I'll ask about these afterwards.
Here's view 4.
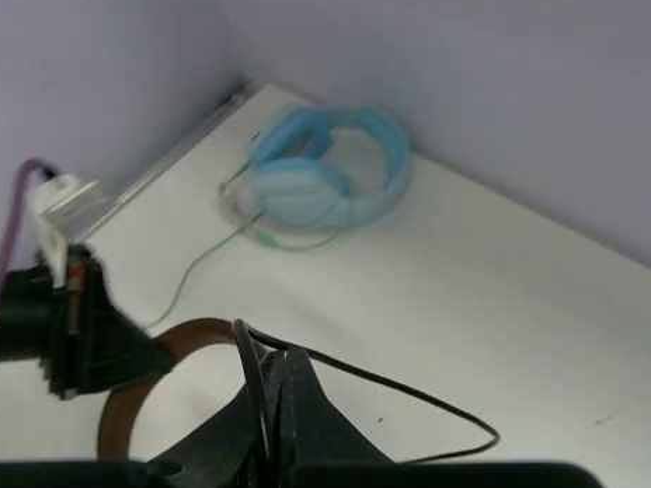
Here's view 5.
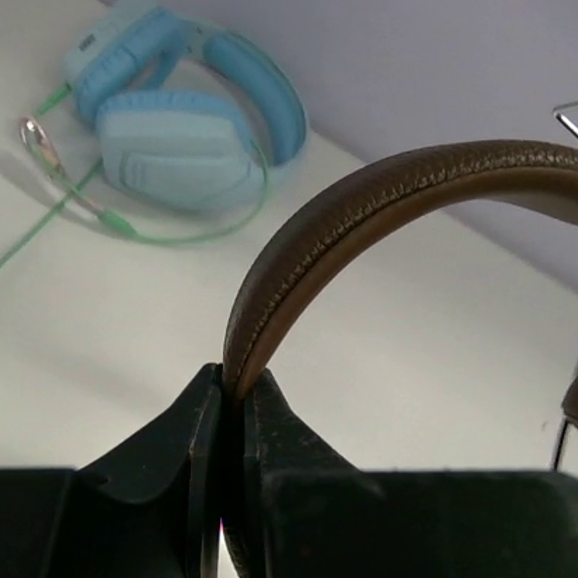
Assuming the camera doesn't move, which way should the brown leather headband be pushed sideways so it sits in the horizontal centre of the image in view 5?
left
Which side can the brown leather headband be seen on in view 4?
left
